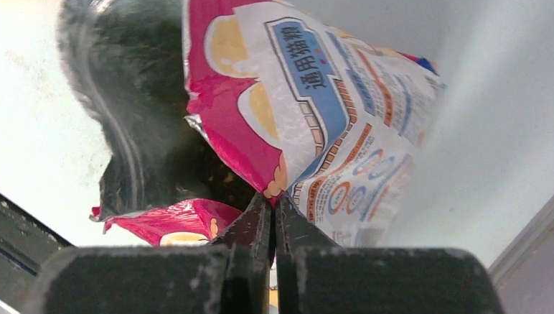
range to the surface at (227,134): 12.0 centimeters
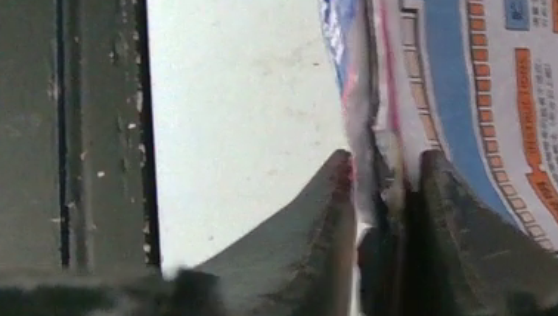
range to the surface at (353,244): 11.7 centimeters
